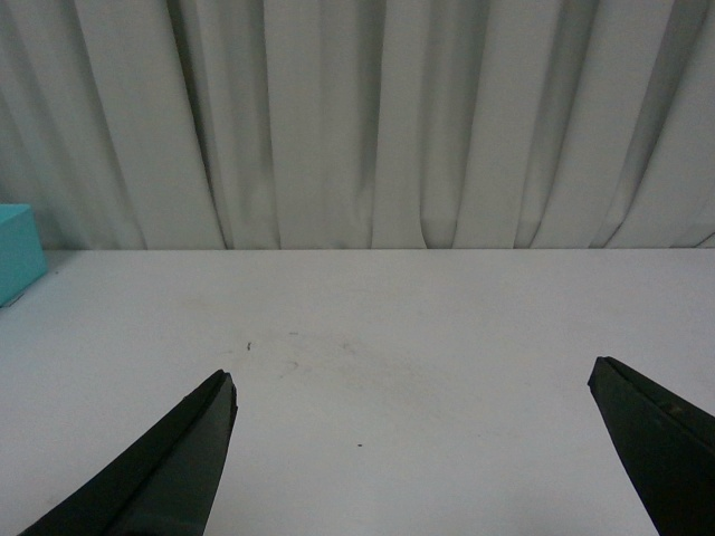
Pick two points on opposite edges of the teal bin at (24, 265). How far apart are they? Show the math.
True size ≈ 11.4 cm
Edge pixels: (23, 204), (23, 289)
Size in pixels = 289 - 204 = 85 px
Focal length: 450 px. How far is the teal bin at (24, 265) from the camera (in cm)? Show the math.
Depth = focal length · true size / size in pixels = 450 · 11.4 / 85 = 60.4 cm
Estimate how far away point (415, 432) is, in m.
0.406
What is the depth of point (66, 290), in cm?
61.7
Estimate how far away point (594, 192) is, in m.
0.616
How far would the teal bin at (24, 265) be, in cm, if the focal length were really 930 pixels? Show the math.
Depth = focal length · true size / size in pixels = 930 · 11.4 / 85 = 124.7 cm
